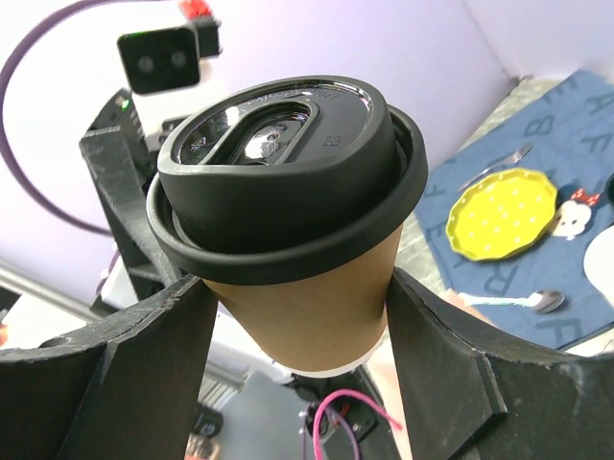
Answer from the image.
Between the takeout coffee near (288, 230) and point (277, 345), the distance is 61 millimetres.
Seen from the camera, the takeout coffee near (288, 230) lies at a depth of 89 millimetres.
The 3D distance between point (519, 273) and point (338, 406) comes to 389 millimetres.
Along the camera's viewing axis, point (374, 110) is 99 millimetres out.
